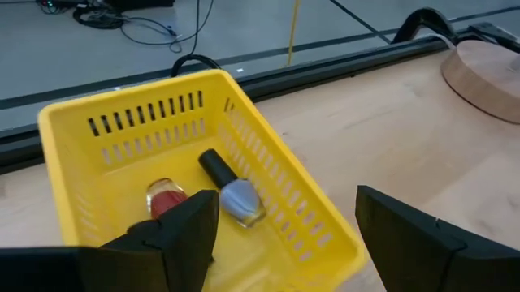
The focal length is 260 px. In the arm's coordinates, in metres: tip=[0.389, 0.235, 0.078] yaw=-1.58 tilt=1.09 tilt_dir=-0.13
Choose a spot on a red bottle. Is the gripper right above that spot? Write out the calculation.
Red bottle: at (165, 199)
Going straight down, the gripper lands at: (251, 259)
Offset right in the picture ≈ -0.058 m
Offset up in the picture ≈ 0.026 m
Picture right, in the arm's axes = (cos(yaw), sin(yaw)) = (cos(-1.58), sin(-1.58)) = (-0.009, -1.000)
Picture up, in the arm's axes = (-sin(yaw), cos(yaw)) = (1.000, -0.009)
Move = offset right * picture right + offset up * picture up = -0.058 * (-0.009, -1.000) + 0.026 * (1.000, -0.009) = (0.027, 0.058) m
Goal = tip + move = (0.389, 0.235) + (0.027, 0.058) = (0.416, 0.293) m
Length of the move = sqrt(0.027^2 + 0.058^2) = 0.064 m
Lined up (within 0.02 m)? 0.064 >= 0.02, so no
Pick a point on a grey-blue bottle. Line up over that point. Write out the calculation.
Grey-blue bottle: at (236, 195)
Going straight down, the gripper lands at: (251, 259)
Offset right in the picture ≈ -0.014 m
Offset up in the picture ≈ 0.033 m
Picture right, in the arm's axes = (cos(yaw), sin(yaw)) = (cos(-1.58), sin(-1.58)) = (-0.009, -1.000)
Picture up, in the arm's axes = (-sin(yaw), cos(yaw)) = (1.000, -0.009)
Move = offset right * picture right + offset up * picture up = -0.014 * (-0.009, -1.000) + 0.033 * (1.000, -0.009) = (0.033, 0.014) m
Goal = tip + move = (0.389, 0.235) + (0.033, 0.014) = (0.422, 0.249) m
Length of the move = sqrt(0.033^2 + 0.014^2) = 0.036 m
Lined up already (within 0.02 m)? 0.036 >= 0.02, so no
